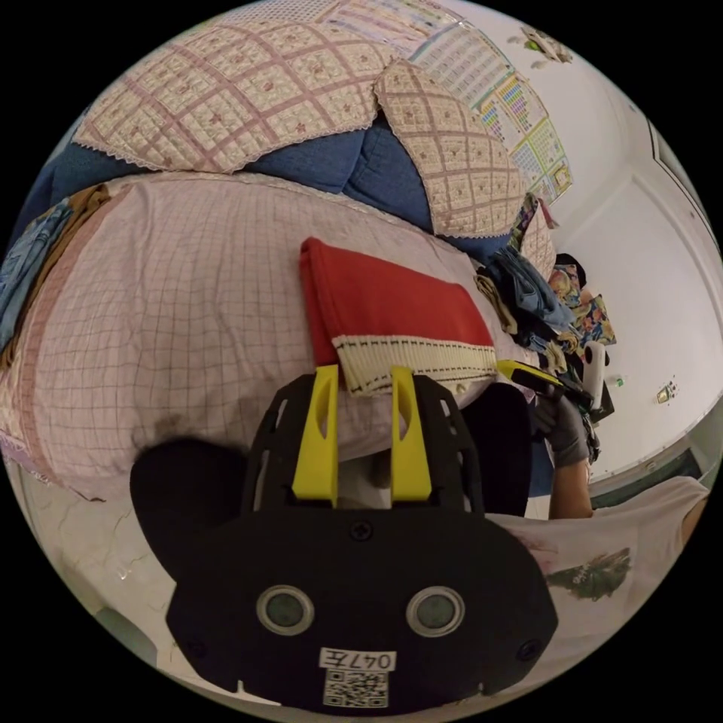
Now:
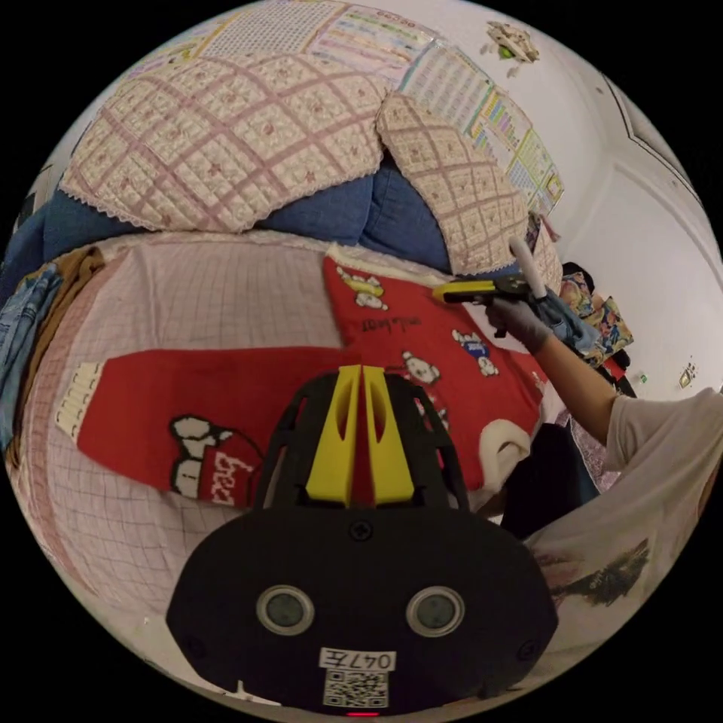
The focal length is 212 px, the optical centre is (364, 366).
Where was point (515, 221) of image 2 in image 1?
[508, 196]
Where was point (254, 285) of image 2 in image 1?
[234, 212]
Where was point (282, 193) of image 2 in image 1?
[273, 140]
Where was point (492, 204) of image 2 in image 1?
[485, 174]
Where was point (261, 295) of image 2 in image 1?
[238, 219]
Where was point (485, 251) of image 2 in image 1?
[469, 217]
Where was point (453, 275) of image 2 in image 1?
[434, 235]
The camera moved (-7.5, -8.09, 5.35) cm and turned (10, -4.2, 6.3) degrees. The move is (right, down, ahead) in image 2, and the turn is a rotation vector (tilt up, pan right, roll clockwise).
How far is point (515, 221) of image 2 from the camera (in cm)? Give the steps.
Same point in image 1: (508, 196)
Lens distortion: too large to triangulate
Depth by eye ≈ 82.2 cm
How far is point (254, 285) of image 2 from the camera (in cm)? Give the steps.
Same point in image 1: (234, 212)
Lens distortion: too large to triangulate
Depth by eye ≈ 32.3 cm
